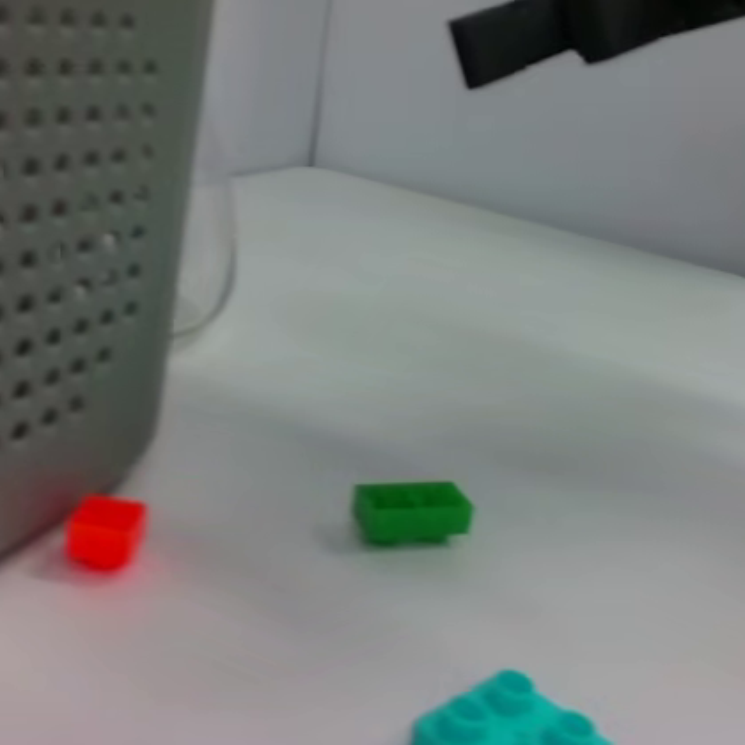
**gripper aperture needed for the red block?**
~1.9 centimeters

